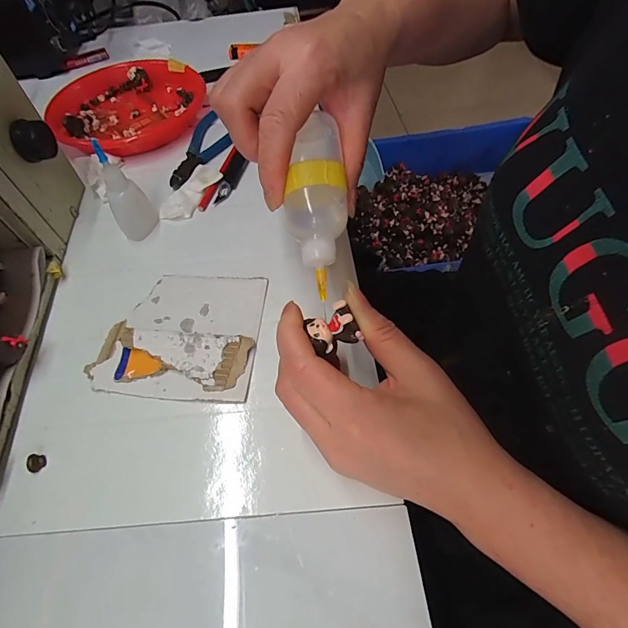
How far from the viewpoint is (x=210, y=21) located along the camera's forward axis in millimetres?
568

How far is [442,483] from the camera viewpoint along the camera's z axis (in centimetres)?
18.8

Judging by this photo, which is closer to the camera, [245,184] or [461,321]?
[461,321]

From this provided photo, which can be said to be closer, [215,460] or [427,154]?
[215,460]

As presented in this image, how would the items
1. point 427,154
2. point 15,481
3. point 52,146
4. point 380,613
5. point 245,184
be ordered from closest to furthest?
1. point 380,613
2. point 15,481
3. point 52,146
4. point 245,184
5. point 427,154

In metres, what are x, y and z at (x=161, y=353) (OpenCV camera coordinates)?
(-0.111, 0.028, 0.265)

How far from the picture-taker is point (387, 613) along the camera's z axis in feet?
0.668

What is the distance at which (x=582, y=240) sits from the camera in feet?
0.619

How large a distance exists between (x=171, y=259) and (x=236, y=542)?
22.3cm

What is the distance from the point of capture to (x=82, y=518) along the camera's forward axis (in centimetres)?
22.0

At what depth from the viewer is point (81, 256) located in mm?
322

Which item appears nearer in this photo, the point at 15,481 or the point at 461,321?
the point at 15,481

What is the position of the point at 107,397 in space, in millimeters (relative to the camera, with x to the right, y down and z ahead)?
(-147, 59, 258)

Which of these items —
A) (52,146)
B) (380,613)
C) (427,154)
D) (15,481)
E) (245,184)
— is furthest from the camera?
(427,154)

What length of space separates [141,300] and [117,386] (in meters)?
0.073

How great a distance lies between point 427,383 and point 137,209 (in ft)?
0.948

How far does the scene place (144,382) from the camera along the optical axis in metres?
0.262

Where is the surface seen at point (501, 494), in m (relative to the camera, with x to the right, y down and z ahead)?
(0.088, 0.086, 0.188)

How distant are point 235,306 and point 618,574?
0.852 feet

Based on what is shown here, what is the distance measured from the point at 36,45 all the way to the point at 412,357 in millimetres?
615

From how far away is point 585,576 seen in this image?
7.25 inches

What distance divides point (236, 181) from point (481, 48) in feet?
0.827

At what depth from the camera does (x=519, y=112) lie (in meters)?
0.883
